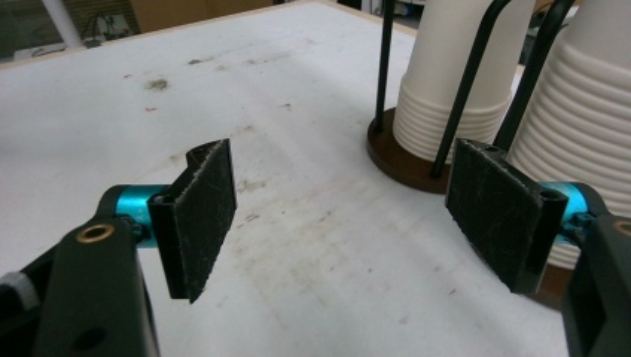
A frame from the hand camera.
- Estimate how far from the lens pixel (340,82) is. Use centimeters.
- I'd say 35.6 cm.
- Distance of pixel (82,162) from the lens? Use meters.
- Depth: 0.261 m.
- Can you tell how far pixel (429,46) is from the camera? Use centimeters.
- Looks like 19.7 cm.
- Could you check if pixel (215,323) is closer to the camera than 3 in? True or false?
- false
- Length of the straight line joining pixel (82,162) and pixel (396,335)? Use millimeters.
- I get 267 mm.
